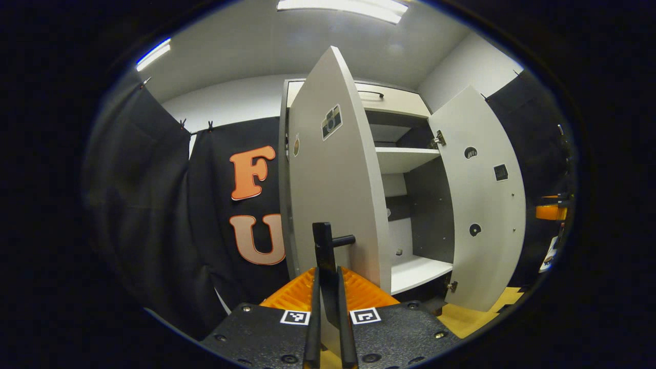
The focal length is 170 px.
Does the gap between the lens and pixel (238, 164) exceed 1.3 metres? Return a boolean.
false
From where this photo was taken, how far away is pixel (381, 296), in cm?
7.2 centimetres
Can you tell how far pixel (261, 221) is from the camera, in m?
0.570 metres
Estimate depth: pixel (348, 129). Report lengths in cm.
11.8 centimetres
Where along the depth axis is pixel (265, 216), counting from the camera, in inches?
22.9 inches
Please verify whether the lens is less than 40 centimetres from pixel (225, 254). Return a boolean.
false
